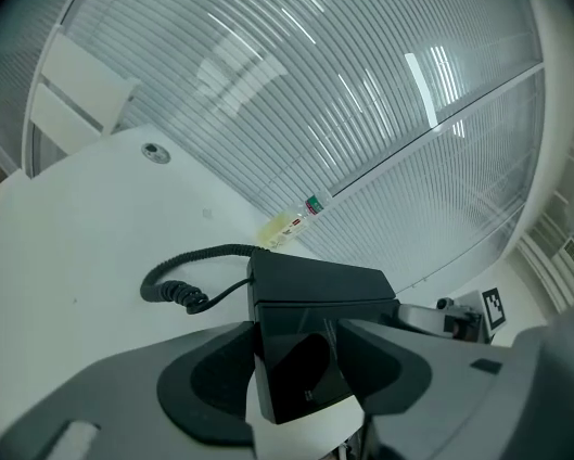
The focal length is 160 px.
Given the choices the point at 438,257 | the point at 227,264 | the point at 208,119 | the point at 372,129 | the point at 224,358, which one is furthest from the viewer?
the point at 438,257

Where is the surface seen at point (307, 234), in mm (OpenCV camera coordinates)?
(82, 19, 647)

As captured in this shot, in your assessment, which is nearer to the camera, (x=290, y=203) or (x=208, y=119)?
(x=208, y=119)

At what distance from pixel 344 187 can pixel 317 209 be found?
0.657ft

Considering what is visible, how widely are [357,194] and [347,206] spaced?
5.6cm

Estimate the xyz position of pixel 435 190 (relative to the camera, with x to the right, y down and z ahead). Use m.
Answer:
(0.621, -0.180, 0.540)

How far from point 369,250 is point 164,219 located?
0.796 meters

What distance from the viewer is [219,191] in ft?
1.305

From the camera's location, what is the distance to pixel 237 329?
0.071m

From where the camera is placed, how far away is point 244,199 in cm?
47.4

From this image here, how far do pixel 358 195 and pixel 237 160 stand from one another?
41.6cm

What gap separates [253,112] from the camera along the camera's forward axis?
0.367 metres

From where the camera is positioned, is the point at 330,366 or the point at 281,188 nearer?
the point at 330,366

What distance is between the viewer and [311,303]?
0.100 m

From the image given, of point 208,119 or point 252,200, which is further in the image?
point 252,200

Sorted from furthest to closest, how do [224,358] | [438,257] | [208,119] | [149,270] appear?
[438,257]
[208,119]
[149,270]
[224,358]

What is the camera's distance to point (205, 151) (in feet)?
1.346

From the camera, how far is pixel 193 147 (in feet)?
1.300

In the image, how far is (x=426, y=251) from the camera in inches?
31.39

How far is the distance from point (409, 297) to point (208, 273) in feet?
5.444

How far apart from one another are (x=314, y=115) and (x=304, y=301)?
45.5cm

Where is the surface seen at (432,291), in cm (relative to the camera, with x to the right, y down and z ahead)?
(140.4, 56.9, 119.0)

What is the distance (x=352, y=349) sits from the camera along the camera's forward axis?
66 mm
